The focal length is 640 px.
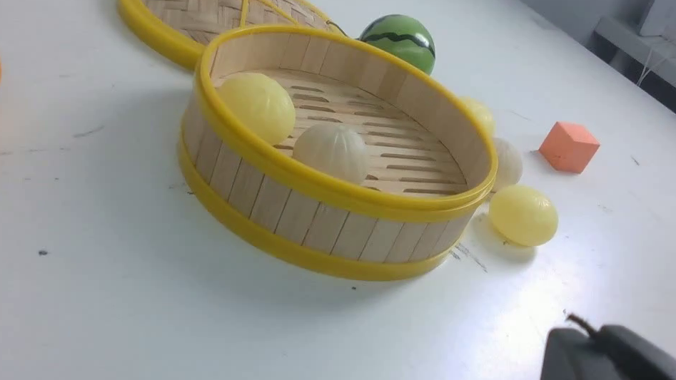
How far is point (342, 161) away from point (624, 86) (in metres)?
0.711

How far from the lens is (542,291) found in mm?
469

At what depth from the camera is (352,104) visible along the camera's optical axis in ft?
1.751

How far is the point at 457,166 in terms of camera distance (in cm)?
50.4

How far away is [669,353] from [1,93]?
496 millimetres

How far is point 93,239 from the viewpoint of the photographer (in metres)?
0.357

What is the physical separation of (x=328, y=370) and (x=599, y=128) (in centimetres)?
57.2

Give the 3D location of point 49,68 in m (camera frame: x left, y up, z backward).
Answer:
(0.209, 0.088, -0.473)

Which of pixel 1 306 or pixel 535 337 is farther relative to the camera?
pixel 535 337

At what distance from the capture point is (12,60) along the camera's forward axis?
1.520 feet

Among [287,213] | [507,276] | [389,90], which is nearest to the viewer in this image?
[287,213]

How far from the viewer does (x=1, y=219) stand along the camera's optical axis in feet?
1.133

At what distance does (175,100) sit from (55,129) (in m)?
0.102

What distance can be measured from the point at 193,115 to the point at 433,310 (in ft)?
0.655

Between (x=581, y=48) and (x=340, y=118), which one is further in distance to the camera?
(x=581, y=48)

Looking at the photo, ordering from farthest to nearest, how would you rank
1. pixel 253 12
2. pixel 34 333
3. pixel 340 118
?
pixel 253 12 > pixel 340 118 > pixel 34 333

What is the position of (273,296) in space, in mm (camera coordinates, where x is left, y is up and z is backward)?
(38, -62, -371)

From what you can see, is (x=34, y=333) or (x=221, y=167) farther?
(x=221, y=167)

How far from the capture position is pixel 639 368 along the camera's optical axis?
0.325 ft

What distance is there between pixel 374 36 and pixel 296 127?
17.1cm

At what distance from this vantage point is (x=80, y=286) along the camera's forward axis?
0.330 m

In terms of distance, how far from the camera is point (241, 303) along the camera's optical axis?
0.358 meters

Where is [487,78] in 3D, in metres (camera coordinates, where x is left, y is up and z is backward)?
(-0.180, 0.135, -0.784)
